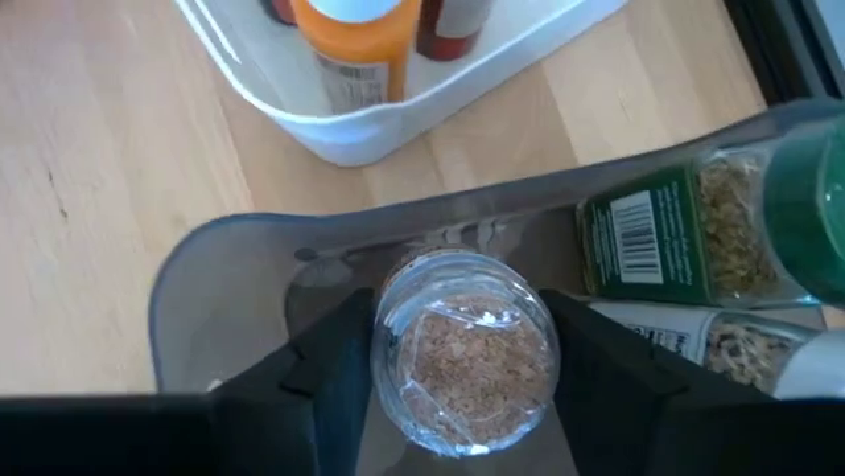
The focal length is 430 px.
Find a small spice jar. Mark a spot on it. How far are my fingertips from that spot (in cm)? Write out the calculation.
Where the fingertips would meet: pixel (461, 309), depth: about 10.9 cm
Small spice jar: pixel (465, 357), depth: about 7.9 cm
Ahead = object depth - fingertip depth = 7.9 - 10.9 = -3.0 cm
Right of the fingertips: about -0.2 cm
Down from the fingertips: about 0.4 cm
Straight-line distance = sqrt(ahead^2 + right^2 + down^2) = sqrt((-3.0)^2 + (-0.2)^2 + 0.4^2) = 3.0 cm
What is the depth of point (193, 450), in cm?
3.5
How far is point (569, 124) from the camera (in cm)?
19.3
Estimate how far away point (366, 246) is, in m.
0.181
